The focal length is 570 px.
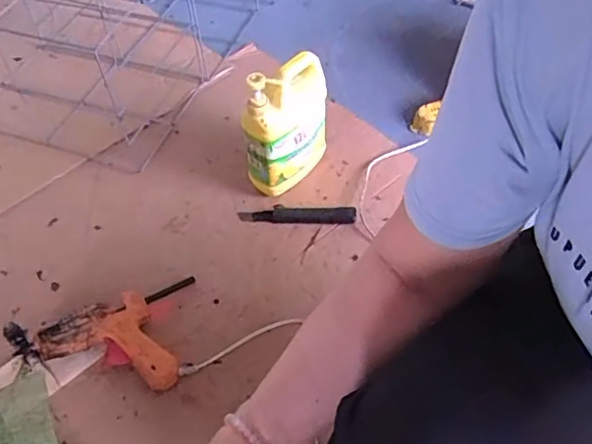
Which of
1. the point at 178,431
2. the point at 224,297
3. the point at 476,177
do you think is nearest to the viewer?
the point at 476,177

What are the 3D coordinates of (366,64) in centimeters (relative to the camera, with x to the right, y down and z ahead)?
(14.8, -33.2, 120.9)

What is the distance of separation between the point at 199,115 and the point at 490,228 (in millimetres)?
827

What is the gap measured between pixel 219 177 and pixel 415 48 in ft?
1.723

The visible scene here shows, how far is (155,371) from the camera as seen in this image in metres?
0.762

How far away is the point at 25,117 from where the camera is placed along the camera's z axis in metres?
1.146

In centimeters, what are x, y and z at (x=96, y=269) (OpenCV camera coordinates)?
(-32.0, 7.6, 90.1)

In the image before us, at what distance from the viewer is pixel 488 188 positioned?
34.0 cm

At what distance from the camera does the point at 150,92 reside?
115.2 cm

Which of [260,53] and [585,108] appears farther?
[260,53]

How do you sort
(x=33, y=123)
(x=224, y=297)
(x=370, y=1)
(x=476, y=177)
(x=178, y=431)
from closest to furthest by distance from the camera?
(x=476, y=177)
(x=178, y=431)
(x=224, y=297)
(x=33, y=123)
(x=370, y=1)

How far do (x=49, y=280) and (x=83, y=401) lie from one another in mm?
224

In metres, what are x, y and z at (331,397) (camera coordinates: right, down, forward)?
(0.025, 0.122, 0.396)

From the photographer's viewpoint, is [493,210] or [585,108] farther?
[493,210]

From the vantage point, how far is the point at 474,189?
34.7 centimetres

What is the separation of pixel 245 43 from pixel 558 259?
1.003 metres

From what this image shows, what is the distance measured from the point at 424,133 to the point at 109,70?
0.636 m

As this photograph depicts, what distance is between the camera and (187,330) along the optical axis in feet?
2.712

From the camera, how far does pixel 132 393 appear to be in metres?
0.769

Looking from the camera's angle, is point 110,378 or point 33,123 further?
point 33,123

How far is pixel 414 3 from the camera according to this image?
1.305 meters

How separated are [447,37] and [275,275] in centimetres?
67.5

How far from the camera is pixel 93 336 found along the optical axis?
0.787 m
